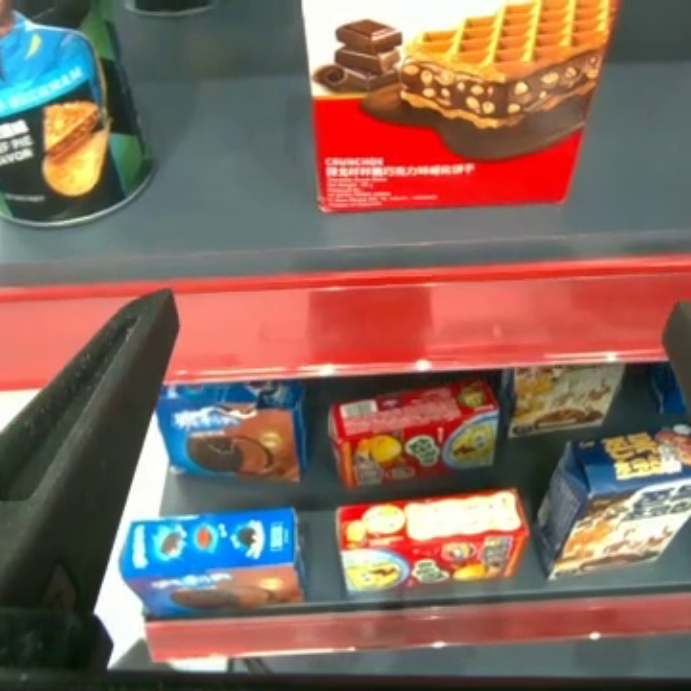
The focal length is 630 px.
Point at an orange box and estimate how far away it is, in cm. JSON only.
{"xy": [440, 538], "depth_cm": 47.0}
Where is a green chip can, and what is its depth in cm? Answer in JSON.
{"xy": [14, 58], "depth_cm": 19.6}
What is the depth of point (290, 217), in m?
0.237
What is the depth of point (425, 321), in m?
0.229
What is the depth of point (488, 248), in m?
0.225
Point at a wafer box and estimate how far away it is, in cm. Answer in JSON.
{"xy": [453, 79], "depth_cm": 19.9}
